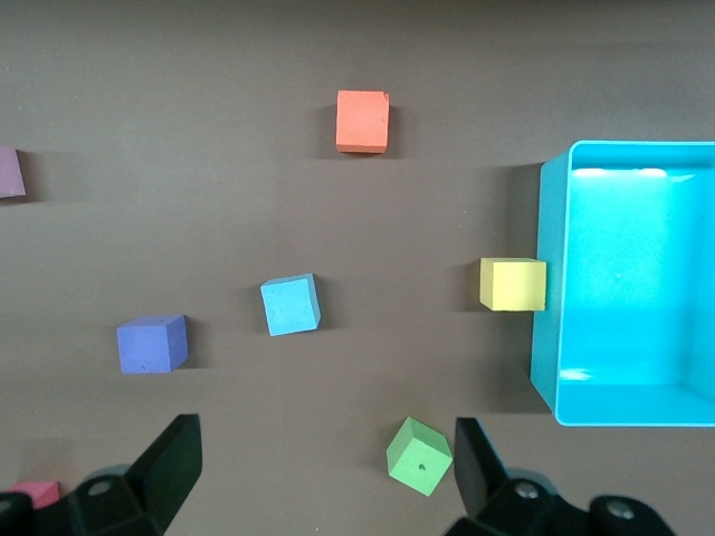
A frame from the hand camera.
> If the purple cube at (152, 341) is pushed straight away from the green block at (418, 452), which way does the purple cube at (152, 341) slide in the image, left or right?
left
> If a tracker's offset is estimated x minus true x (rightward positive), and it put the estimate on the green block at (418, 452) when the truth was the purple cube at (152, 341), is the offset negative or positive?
positive
